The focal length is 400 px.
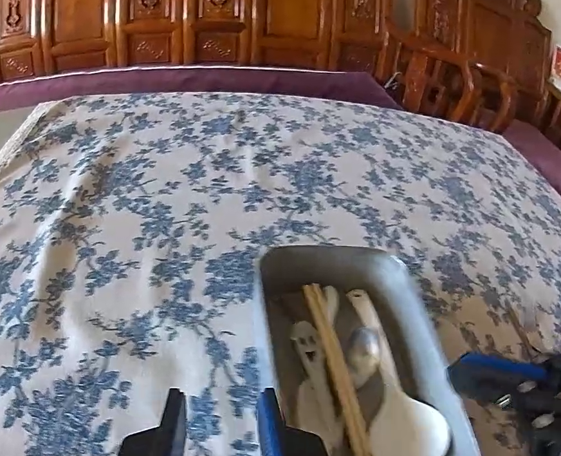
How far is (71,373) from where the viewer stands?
24.1 centimetres

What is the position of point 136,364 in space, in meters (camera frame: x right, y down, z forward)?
(-0.104, 0.097, 0.259)

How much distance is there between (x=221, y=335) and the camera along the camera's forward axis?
29.4 centimetres

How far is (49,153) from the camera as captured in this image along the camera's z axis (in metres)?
0.48

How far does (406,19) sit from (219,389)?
4.885 ft

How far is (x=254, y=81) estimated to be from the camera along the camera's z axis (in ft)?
3.67

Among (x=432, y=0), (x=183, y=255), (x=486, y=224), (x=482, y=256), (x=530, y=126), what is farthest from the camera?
(x=530, y=126)

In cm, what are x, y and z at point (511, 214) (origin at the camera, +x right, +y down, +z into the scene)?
(35.8, -3.7, 53.9)

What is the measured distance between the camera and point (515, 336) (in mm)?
344

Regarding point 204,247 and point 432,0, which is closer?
point 204,247

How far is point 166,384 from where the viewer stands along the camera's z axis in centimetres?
25.2

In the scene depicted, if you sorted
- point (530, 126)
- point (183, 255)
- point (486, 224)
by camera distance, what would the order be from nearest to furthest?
point (183, 255) → point (486, 224) → point (530, 126)

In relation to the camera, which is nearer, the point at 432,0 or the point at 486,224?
the point at 486,224

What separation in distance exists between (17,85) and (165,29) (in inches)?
20.66

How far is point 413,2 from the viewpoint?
1275 millimetres

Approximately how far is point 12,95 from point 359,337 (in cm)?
121.6

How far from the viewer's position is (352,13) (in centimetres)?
123.9

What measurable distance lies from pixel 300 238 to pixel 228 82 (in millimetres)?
826

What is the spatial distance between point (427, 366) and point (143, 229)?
28.7 centimetres

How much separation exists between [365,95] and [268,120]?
2.128 ft

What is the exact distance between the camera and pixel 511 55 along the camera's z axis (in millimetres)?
1350

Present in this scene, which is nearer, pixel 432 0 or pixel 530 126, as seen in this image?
pixel 432 0

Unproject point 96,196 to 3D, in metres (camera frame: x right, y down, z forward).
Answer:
(-0.204, -0.041, 0.411)
